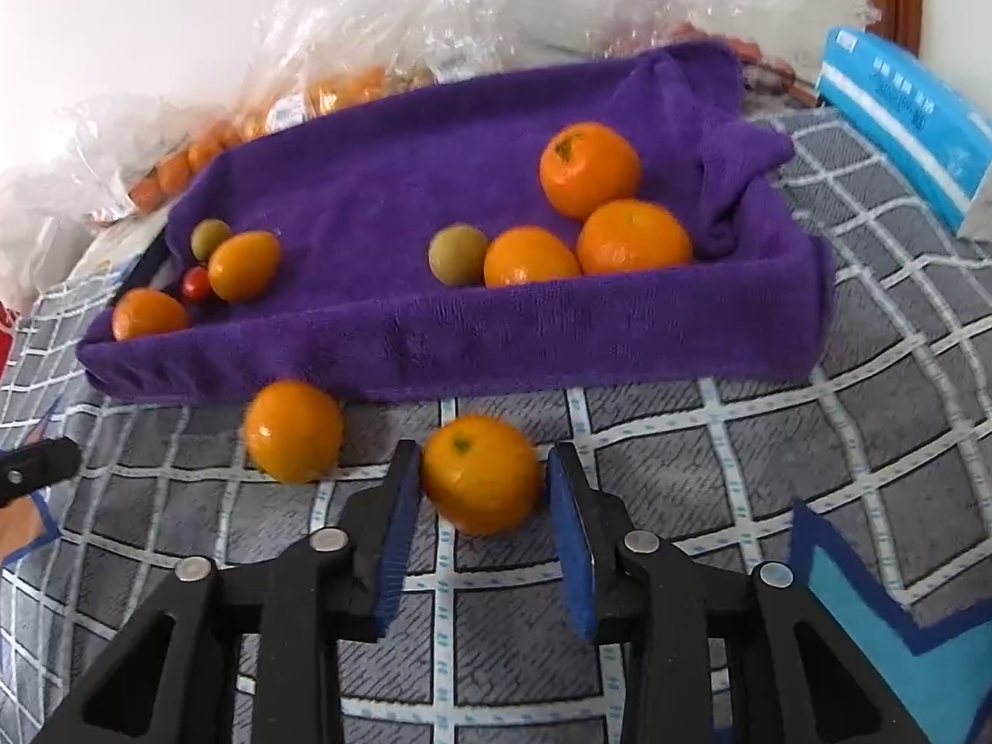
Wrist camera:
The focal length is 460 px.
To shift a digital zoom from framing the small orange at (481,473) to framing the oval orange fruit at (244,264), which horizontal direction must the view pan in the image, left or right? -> left
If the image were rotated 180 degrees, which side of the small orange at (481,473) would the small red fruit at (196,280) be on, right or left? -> right
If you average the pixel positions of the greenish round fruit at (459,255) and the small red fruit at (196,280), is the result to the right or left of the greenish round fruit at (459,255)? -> left
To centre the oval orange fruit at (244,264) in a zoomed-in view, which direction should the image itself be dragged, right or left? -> right
